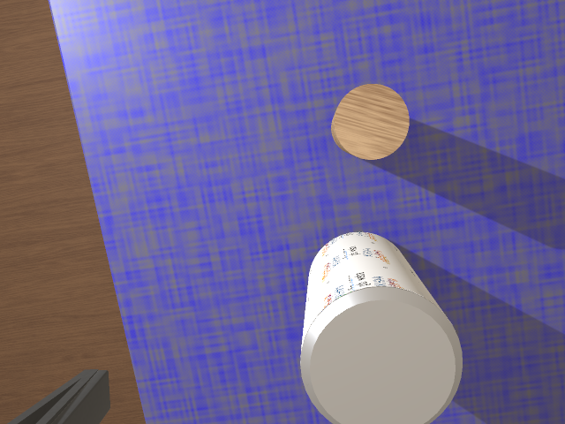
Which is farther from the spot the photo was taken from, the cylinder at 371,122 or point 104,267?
point 104,267
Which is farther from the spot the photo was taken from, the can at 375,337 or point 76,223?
point 76,223
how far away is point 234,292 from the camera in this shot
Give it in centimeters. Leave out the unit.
31.1
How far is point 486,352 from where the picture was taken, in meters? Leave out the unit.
0.302
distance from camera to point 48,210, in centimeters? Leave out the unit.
102.0
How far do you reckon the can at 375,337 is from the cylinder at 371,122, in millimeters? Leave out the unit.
95
